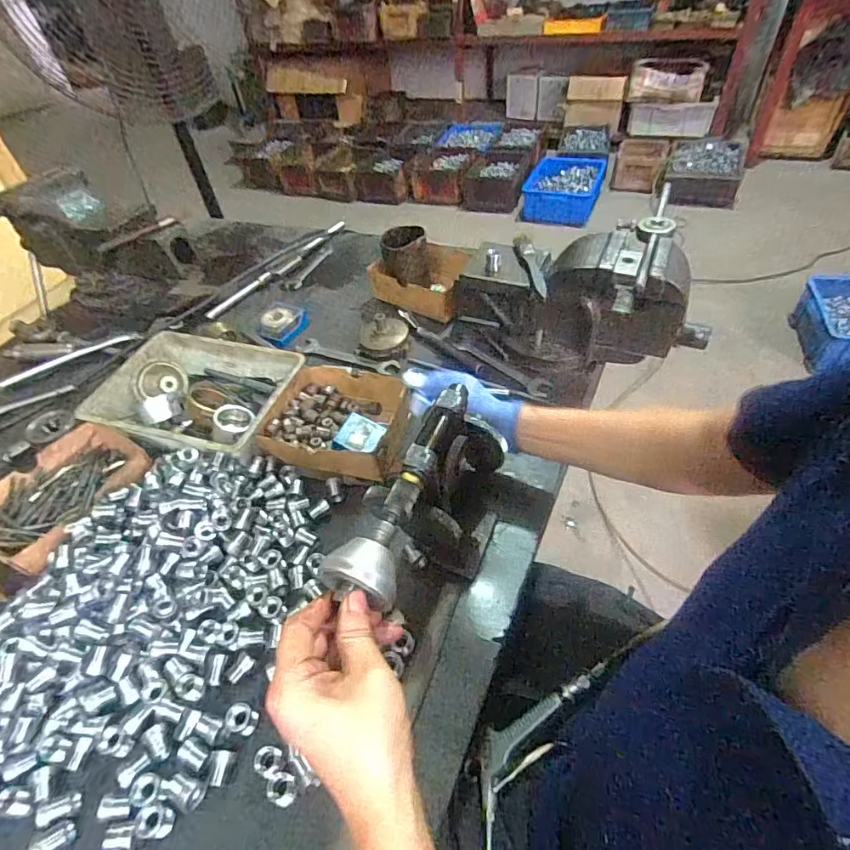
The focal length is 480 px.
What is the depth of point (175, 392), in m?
0.607
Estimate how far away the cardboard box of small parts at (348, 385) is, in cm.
61.3
